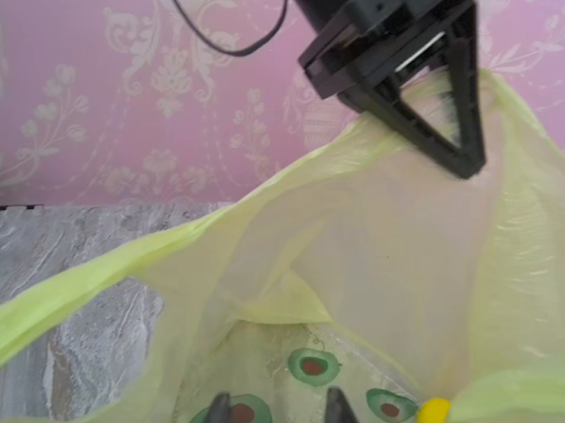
the spot at column 128, row 5 further than 200 mm from cam
Write 1 for yes and 0 for no. 1
The marble table located at column 25, row 263 — depth (millimetres)? 411 mm.
Given the spot at column 471, row 105 and the spot at column 196, row 168, return the one farther from the camera. The spot at column 196, row 168.
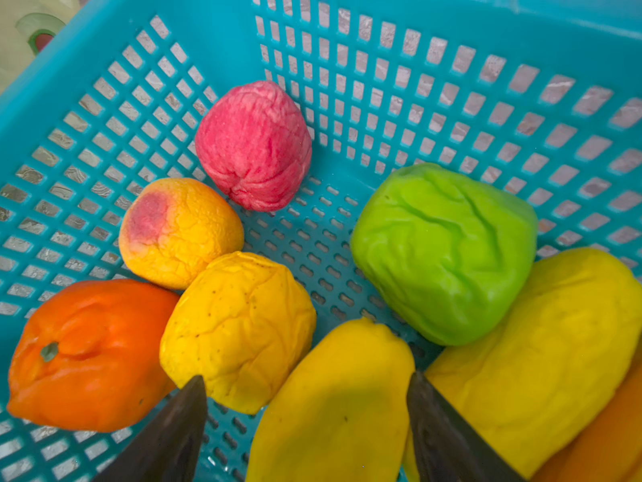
the pink-red ball located at column 252, row 146 further than 70 mm from cam
Write 1 for yes and 0 for no. 1
The spot at column 569, row 151 — depth (millimetres)? 109 mm.
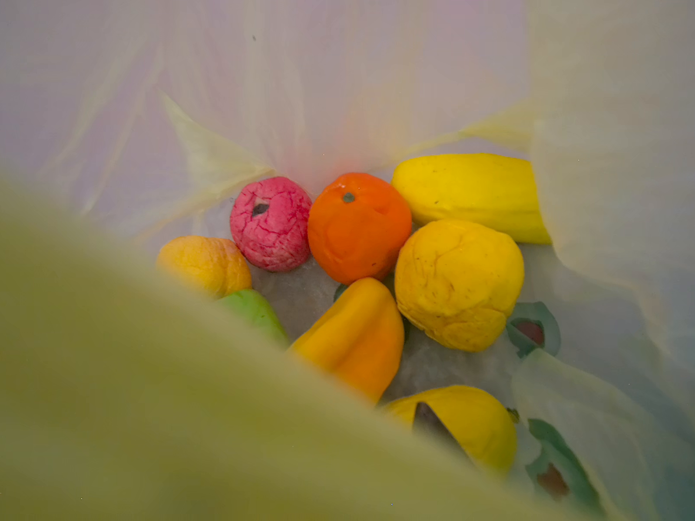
the spot at column 314, row 307 further than 300 mm from cam
Write 1 for yes and 0 for no. 0
The pink-red ball located at column 270, row 222 — depth (millimetres)? 206 mm.
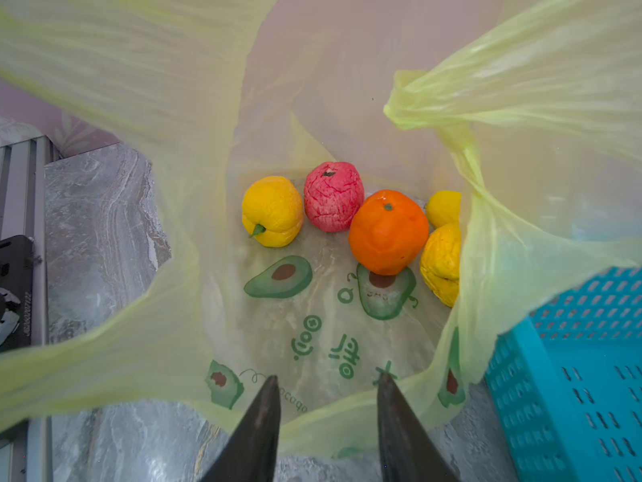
the plastic bag located at column 315, row 334 further than 100 mm from cam
Write 1 for yes and 0 for no. 1
The spot at column 622, row 120 — depth (millimetres)? 76 mm.
